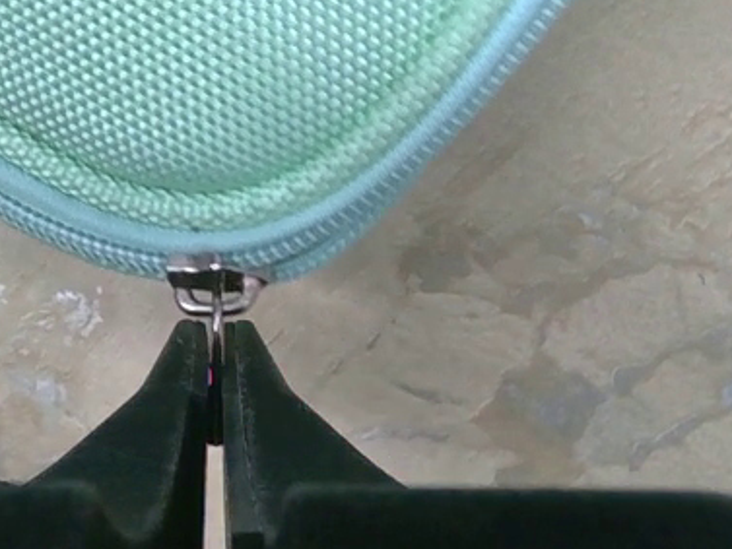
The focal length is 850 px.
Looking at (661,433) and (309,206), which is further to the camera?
(661,433)

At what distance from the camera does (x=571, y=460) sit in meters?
0.221

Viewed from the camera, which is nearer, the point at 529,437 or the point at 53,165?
the point at 53,165

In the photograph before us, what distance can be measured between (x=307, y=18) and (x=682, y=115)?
0.124 metres

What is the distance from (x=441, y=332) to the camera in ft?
0.685

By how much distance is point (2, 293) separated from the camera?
0.643 ft

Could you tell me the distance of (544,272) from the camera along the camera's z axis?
0.679 feet

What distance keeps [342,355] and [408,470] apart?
0.035 m

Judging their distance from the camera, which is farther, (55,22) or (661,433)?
(661,433)

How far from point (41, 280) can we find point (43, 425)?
0.039 meters

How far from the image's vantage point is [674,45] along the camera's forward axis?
0.195 m

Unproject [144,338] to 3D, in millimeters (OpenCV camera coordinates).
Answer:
(-55, 16, 203)

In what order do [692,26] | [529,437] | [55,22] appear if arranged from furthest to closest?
[529,437] > [692,26] > [55,22]

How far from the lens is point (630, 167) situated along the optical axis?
20.2 cm

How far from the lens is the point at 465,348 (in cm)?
21.0

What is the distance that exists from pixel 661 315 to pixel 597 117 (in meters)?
0.050

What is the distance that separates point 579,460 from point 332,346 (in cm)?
6.8

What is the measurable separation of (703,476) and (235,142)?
16.9cm

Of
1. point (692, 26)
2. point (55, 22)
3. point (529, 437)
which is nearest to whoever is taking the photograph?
point (55, 22)

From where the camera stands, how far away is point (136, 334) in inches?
7.95

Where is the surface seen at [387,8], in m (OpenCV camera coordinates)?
(0.002, -0.032, 0.104)

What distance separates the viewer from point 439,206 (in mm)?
200

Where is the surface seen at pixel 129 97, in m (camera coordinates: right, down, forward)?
(-0.030, -0.022, 0.102)
